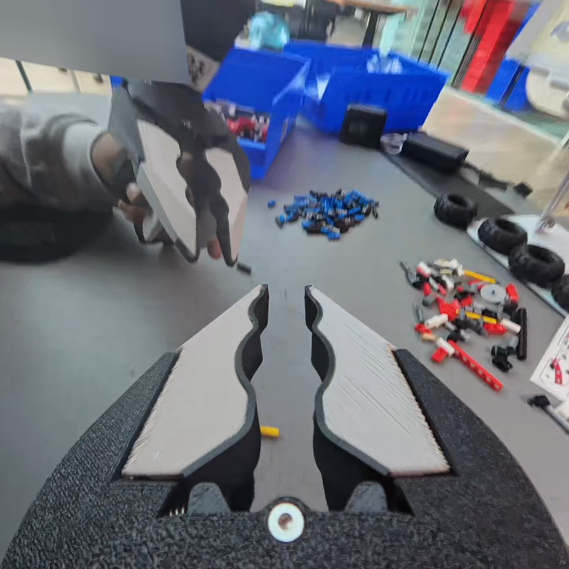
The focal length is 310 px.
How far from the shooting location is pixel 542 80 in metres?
0.361

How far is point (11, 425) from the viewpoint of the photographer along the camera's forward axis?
194 mm

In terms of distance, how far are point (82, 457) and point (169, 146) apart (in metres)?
0.200

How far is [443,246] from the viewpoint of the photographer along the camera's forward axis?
0.404 m

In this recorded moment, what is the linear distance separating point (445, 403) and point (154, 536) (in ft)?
0.224

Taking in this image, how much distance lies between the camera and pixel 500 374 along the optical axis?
26.2 centimetres

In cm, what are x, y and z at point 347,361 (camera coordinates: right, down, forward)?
(1.9, 2.3, 8.9)

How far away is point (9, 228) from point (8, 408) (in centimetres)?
18.5

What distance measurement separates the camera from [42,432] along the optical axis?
19.3 centimetres

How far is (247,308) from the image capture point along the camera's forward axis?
0.381 feet

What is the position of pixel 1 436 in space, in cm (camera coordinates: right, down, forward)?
(-17.4, 9.6, 18.8)

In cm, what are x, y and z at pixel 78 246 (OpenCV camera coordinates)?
(-20.4, -3.4, 32.5)

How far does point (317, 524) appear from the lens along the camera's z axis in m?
0.047

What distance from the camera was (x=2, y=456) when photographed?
0.592 ft

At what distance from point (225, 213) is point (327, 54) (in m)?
0.724

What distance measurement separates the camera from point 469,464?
2.35 inches
